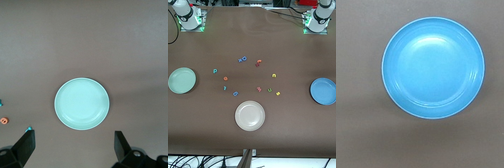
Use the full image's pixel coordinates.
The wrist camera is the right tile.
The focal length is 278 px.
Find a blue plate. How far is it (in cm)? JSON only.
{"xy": [433, 67], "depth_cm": 55.0}
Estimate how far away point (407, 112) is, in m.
0.567
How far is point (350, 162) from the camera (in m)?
0.582
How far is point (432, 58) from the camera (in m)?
0.548
